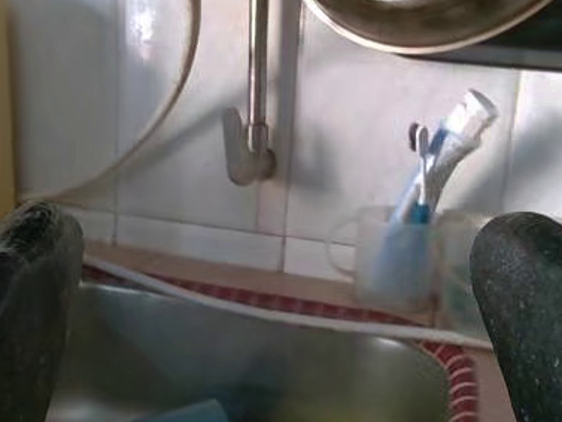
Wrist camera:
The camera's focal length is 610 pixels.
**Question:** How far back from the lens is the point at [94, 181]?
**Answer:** 63 cm

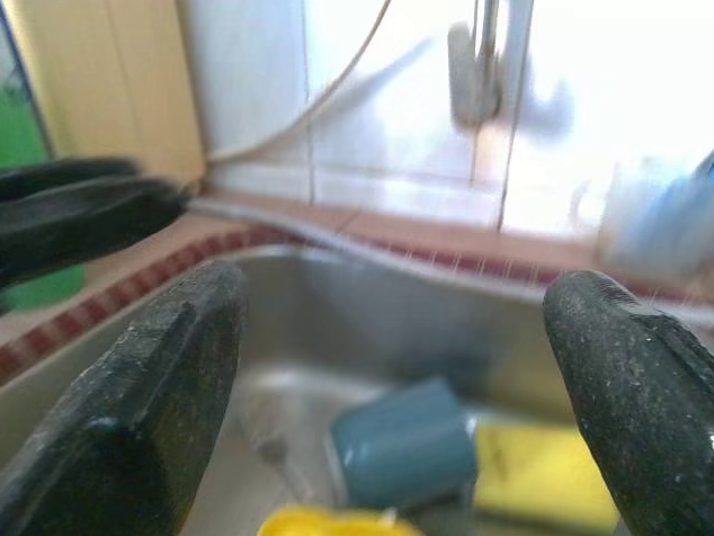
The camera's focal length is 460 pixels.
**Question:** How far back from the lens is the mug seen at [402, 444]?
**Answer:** 31 cm

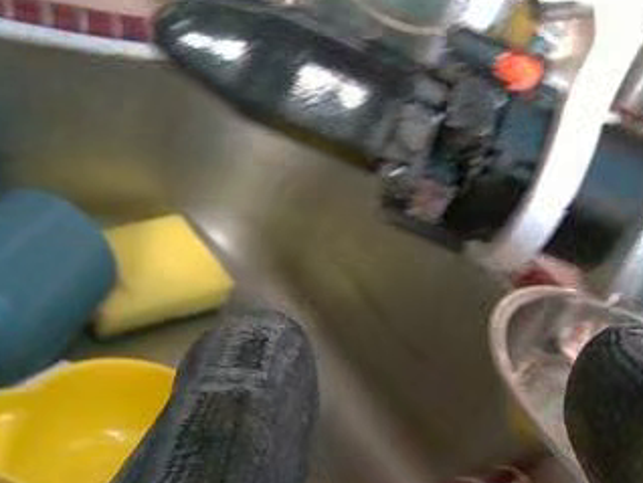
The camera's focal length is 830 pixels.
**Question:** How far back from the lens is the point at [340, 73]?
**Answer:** 20 cm

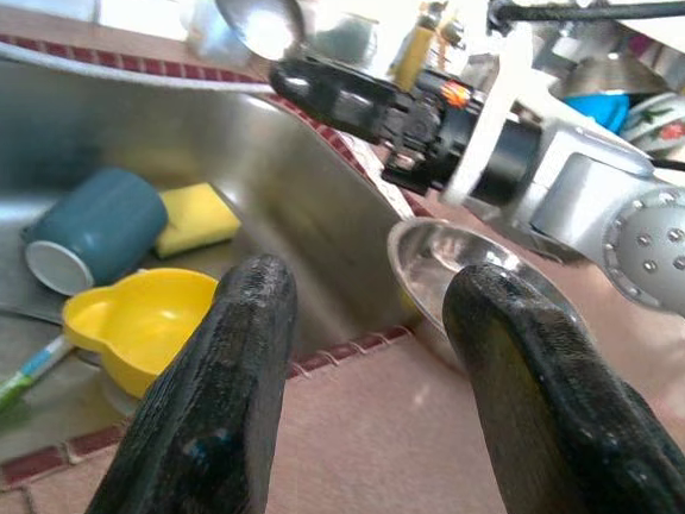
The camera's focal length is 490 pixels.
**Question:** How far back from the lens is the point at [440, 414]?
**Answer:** 23 cm

